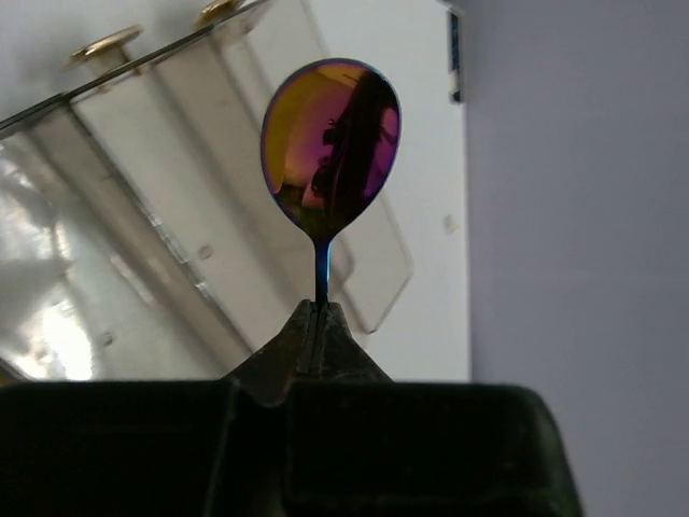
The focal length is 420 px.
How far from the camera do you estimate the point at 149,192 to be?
248 millimetres

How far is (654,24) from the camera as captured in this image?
42.2 cm

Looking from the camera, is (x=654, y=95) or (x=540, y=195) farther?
(x=540, y=195)

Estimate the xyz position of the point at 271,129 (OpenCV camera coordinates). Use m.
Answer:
(-0.019, -0.038, 0.121)

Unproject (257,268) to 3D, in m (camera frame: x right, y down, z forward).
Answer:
(-0.058, 0.004, 0.312)

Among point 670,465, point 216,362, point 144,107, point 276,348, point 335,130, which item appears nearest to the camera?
point 276,348

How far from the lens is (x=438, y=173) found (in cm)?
51.3

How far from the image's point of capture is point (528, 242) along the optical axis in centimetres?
54.0

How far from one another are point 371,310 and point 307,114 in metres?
0.318

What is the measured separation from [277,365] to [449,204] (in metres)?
0.485

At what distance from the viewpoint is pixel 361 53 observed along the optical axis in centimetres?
39.0

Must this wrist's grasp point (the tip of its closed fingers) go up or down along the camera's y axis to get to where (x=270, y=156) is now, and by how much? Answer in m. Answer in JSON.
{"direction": "up", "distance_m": 0.048}

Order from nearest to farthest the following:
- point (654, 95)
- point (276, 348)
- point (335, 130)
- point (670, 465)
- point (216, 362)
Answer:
point (276, 348) < point (335, 130) < point (216, 362) < point (654, 95) < point (670, 465)

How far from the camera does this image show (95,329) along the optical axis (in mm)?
229

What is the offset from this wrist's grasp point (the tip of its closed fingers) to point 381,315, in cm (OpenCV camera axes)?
(5.2, 3.7, 28.6)

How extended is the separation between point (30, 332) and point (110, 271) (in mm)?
47

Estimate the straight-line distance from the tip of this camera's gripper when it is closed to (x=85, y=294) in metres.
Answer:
0.150

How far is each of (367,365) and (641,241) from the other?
502mm

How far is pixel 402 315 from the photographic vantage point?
18.38 inches

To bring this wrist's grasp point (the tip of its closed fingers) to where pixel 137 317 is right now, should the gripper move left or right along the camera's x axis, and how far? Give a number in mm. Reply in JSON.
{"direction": "left", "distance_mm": 111}

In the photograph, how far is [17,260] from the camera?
201 millimetres

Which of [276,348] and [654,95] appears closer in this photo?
[276,348]

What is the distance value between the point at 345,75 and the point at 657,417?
567 millimetres

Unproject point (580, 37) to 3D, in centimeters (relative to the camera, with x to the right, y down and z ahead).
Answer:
(27.0, -24.9, 46.2)

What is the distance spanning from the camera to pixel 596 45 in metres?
0.454

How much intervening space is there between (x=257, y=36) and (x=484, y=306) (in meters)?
0.457

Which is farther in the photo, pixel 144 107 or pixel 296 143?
pixel 144 107
